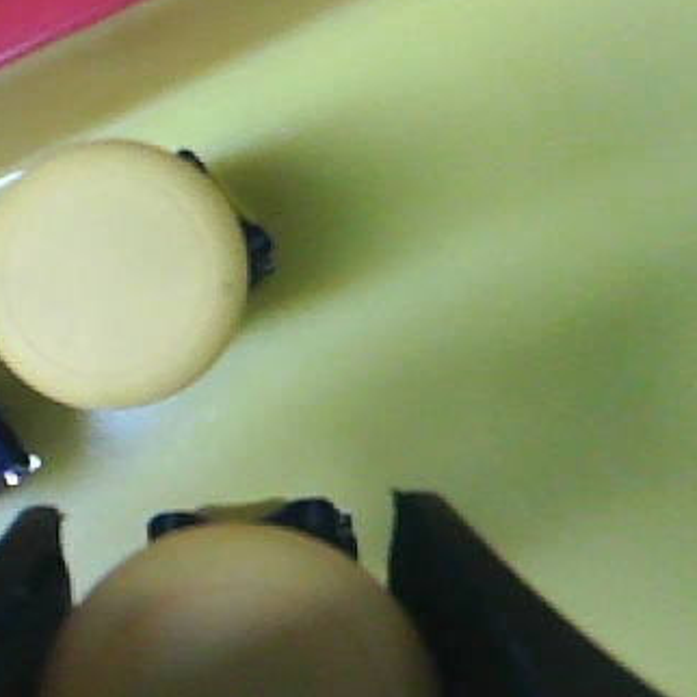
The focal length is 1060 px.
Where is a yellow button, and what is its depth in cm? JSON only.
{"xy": [111, 252], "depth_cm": 14.9}
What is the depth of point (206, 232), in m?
0.15
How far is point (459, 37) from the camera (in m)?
0.22
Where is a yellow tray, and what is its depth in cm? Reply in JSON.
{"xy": [563, 111], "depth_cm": 22.1}
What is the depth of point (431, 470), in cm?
22.2
